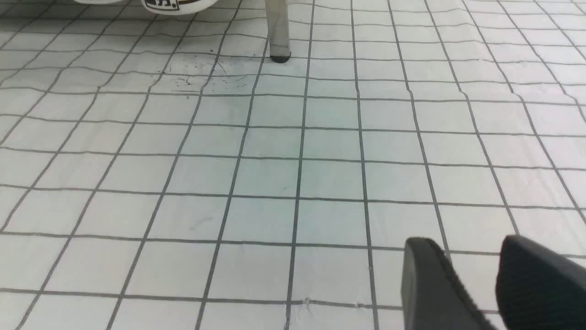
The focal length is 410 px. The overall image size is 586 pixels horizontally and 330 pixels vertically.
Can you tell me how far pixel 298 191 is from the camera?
0.985 feet

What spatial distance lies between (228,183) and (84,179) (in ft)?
0.349

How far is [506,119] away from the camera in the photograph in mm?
358

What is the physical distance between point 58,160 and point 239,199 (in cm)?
14.9

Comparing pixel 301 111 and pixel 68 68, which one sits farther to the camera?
pixel 68 68

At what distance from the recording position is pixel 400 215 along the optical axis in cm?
28.4

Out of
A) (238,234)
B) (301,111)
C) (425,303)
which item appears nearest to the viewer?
(425,303)

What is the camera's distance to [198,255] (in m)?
0.262

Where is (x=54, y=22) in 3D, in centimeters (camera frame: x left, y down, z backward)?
(29.1, -17.7, -49.1)

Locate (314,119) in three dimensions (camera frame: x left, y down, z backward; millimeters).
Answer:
(-11, -46, -360)

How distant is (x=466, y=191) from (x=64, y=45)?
43.3cm

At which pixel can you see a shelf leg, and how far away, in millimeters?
[279, 27], 407 millimeters

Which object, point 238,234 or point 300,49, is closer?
point 238,234

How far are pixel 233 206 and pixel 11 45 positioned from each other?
356 millimetres

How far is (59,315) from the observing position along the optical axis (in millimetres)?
234

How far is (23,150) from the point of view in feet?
1.088

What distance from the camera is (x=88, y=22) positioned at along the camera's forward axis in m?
0.493

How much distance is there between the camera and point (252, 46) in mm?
450
